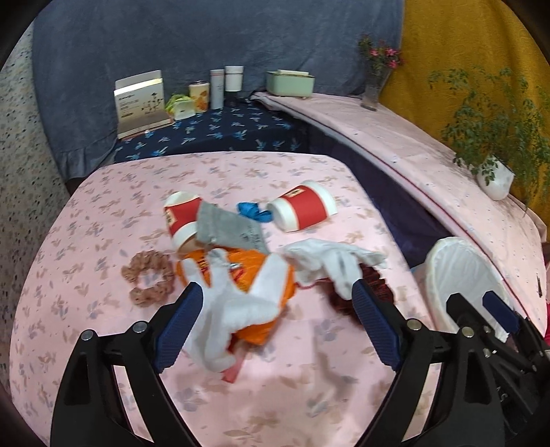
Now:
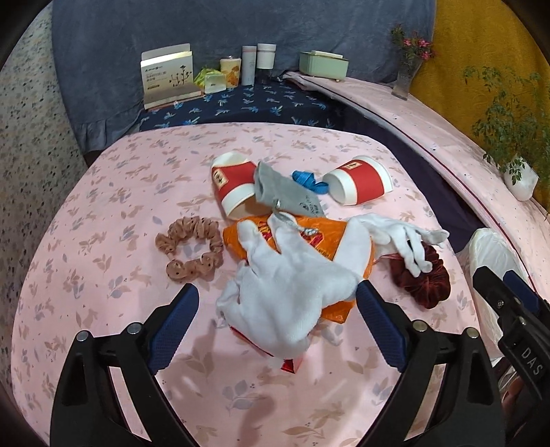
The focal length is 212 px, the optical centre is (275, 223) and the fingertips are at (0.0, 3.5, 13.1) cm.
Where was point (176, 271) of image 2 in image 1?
[136, 297]
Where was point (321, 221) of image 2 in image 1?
[248, 255]
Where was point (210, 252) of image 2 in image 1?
[163, 281]
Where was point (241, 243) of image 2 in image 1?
[184, 275]
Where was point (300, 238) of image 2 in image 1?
[225, 272]
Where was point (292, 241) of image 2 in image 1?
[220, 275]
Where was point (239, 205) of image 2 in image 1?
[187, 241]
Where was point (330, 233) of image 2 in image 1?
[251, 267]
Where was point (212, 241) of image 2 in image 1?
[164, 271]
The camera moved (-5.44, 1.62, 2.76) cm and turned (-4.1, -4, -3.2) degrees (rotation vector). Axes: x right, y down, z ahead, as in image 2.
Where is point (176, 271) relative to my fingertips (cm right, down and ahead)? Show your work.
Match in image 1: (136, 297)
Lens distortion: too large to triangulate
Depth ≈ 17.6 cm
Right of the camera ≈ -9.2 cm
Down from the camera ≈ 4.4 cm
From the fingertips = (right, down, depth) − fingertips = (-9.2, 4.4, 17.6) − (0.0, 3.5, 13.1) = (-9.2, 0.9, 4.5) cm
Would closing now pinch that exact spot? no
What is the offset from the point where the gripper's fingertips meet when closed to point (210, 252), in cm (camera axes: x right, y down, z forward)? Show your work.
Match in image 1: (163, 281)
Lens distortion: too large to triangulate
Depth ≈ 19.6 cm
Right of the camera ≈ -6.3 cm
Down from the camera ≈ 2.8 cm
From the fingertips = (right, down, depth) − fingertips = (-6.3, 2.8, 19.6) − (0.0, 3.5, 13.1) = (-6.3, -0.7, 6.5) cm
Would closing now pinch that exact spot? no
